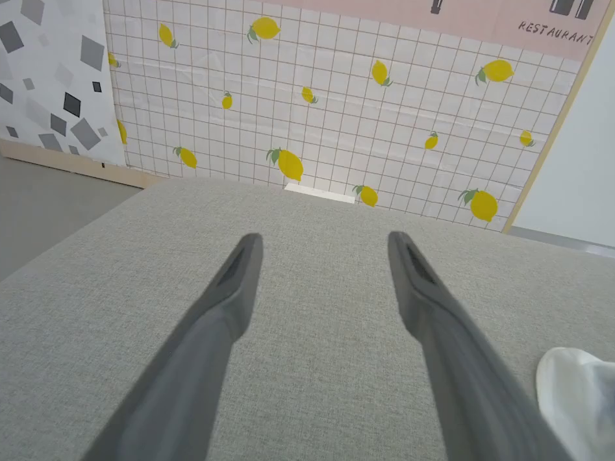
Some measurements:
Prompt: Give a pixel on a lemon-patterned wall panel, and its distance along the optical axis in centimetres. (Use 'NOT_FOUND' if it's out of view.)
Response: (319, 96), 86 centimeters

